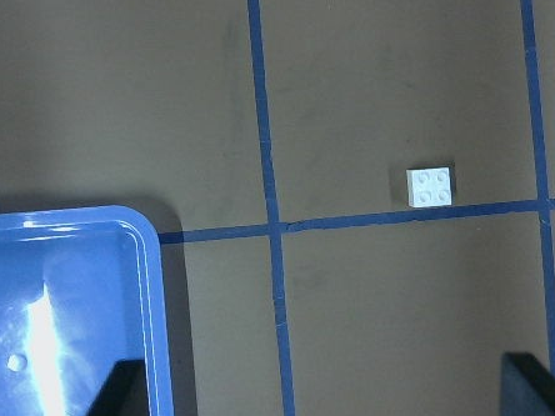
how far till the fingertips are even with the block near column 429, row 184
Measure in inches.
13.2 inches.
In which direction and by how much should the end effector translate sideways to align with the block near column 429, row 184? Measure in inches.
4.6 inches right.
